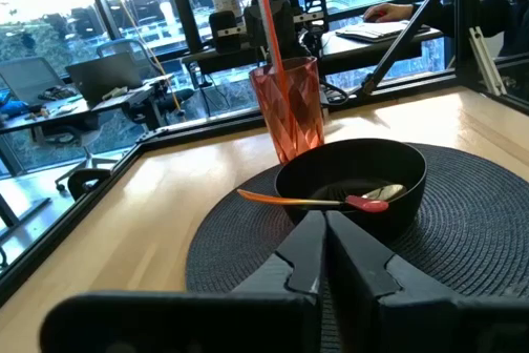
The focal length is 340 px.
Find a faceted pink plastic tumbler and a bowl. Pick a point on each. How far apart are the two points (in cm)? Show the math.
Faceted pink plastic tumbler: pixel (293, 120), depth ≈ 43.9 cm
Bowl: pixel (344, 168), depth ≈ 44.1 cm
Difference across the image ≈ 9.1 cm
Depth difference = 44.1 − 43.9 = 0.2 cm
Distance = √(difference across the image² + depth difference²) = √(9.1² + 0.2²) = 9.1 cm
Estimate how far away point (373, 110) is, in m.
0.696
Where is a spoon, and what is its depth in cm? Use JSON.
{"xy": [372, 202], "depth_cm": 29.8}
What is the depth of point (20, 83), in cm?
270.4
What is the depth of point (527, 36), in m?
0.788
